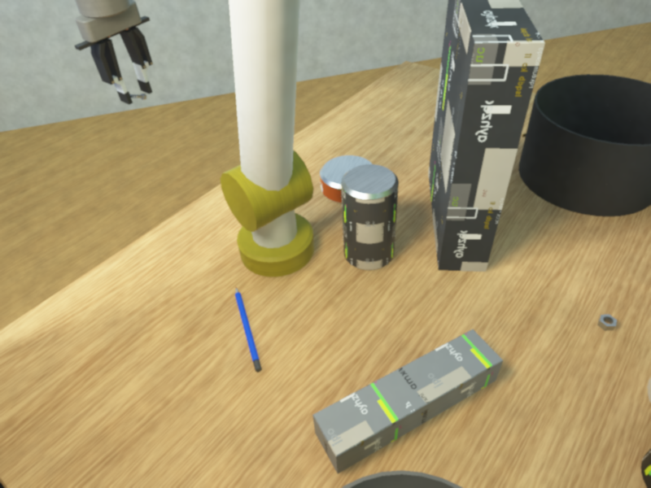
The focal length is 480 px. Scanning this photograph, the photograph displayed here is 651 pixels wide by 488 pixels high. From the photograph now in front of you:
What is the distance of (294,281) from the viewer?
1.989ft

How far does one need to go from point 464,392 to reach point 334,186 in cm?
34.2

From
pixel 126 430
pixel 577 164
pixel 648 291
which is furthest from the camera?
pixel 577 164

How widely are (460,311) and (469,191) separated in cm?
14.1

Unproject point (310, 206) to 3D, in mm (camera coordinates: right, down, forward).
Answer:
(-22, -55, 712)

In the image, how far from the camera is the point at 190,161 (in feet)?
7.684

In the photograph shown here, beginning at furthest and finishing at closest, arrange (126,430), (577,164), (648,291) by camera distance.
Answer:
(577,164), (648,291), (126,430)

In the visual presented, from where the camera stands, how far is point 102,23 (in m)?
0.712

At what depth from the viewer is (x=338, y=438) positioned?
1.369 feet

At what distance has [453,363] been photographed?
465 mm

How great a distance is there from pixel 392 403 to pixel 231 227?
36.0 cm

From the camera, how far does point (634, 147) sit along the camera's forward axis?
584 millimetres

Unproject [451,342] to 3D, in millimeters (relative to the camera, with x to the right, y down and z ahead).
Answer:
(126, 99, 483)

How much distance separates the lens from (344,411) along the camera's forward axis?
435 millimetres

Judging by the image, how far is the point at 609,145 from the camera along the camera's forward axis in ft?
1.938

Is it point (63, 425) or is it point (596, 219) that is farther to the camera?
point (596, 219)

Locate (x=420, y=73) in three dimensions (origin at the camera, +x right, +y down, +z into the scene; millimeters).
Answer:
(201, -361, 1018)

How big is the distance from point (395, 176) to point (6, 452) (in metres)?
0.487

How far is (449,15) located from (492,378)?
1.354 feet

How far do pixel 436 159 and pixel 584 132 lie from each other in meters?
0.308

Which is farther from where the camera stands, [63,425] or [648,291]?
[648,291]

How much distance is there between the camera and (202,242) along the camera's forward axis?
667 mm

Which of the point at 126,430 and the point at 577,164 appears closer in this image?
the point at 126,430
